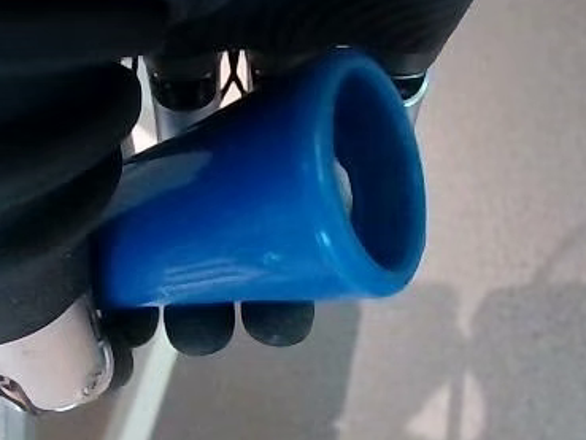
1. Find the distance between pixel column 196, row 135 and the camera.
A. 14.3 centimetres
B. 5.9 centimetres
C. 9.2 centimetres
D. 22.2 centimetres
C
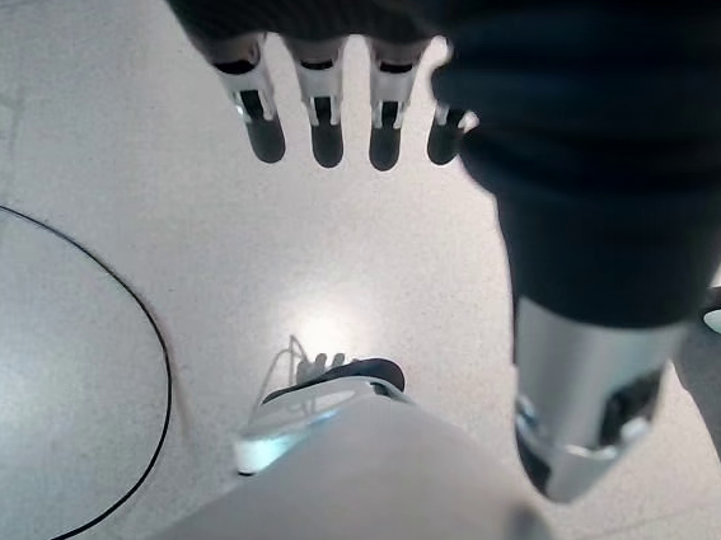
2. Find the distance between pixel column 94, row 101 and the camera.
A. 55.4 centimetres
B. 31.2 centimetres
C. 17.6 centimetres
A
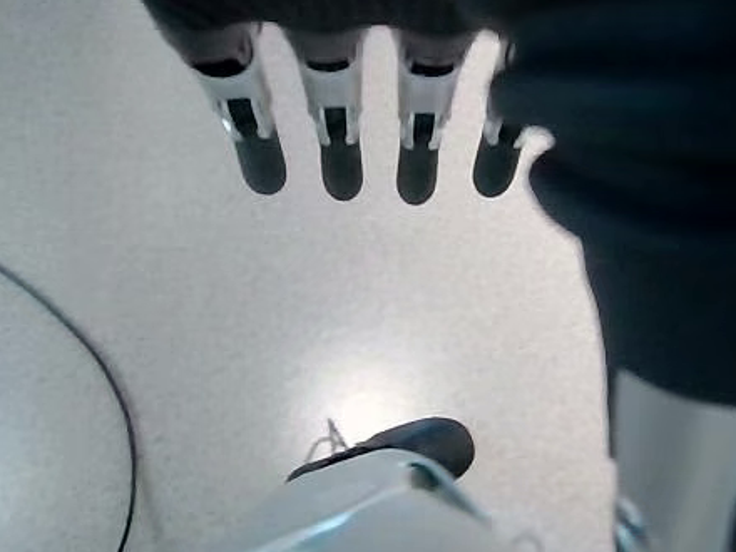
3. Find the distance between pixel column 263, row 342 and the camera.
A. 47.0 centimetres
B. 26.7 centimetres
A
